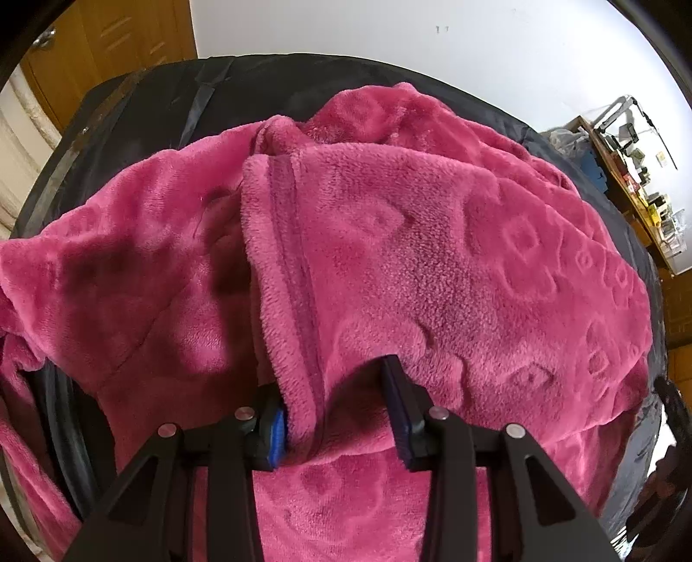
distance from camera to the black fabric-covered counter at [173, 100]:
157 millimetres
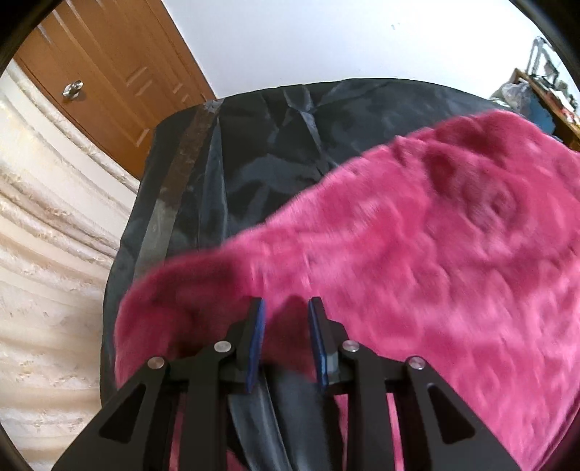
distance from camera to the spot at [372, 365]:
67 millimetres
